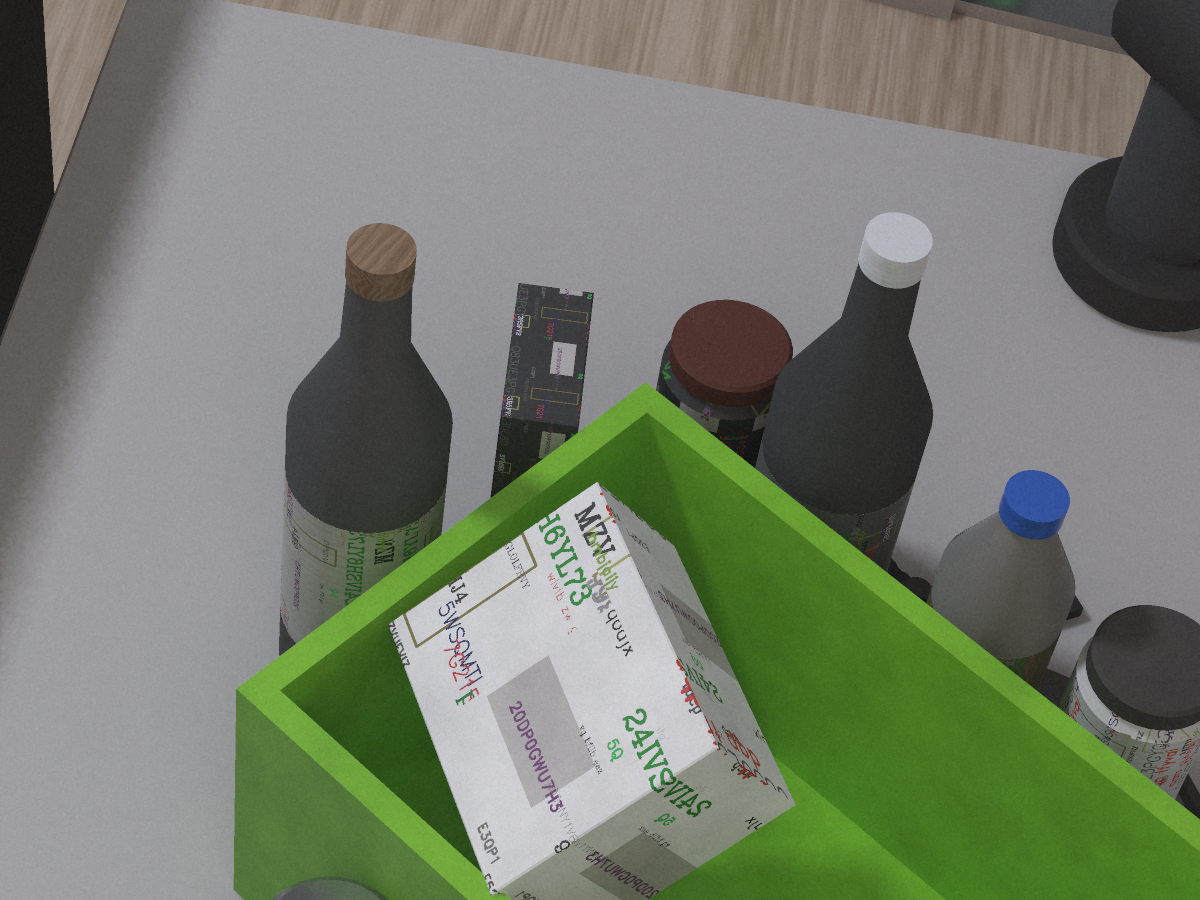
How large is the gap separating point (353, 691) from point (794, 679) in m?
0.226

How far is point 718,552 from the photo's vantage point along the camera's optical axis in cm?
137.4

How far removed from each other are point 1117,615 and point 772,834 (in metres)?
0.204

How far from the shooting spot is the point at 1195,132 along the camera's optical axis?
5.131 ft

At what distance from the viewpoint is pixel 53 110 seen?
104.10 inches

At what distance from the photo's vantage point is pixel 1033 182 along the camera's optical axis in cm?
172.2

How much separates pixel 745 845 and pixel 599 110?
0.514 meters

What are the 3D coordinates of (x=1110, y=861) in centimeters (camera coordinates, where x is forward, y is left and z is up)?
(128.2, -22.8, -18.4)

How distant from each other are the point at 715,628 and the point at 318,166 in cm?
42.1

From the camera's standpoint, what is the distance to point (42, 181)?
187.5cm

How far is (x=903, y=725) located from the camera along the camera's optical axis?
4.400ft

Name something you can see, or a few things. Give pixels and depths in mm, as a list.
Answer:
- box [587, 711]: 1195 mm

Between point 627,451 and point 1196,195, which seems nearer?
point 627,451

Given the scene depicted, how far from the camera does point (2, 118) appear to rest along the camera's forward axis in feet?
5.690

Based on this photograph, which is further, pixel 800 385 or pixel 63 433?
pixel 63 433

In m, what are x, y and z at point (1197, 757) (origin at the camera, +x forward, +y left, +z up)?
(1.471, -0.306, -0.158)

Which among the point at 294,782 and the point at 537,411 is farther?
the point at 537,411

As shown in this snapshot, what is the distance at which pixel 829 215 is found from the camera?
5.535ft
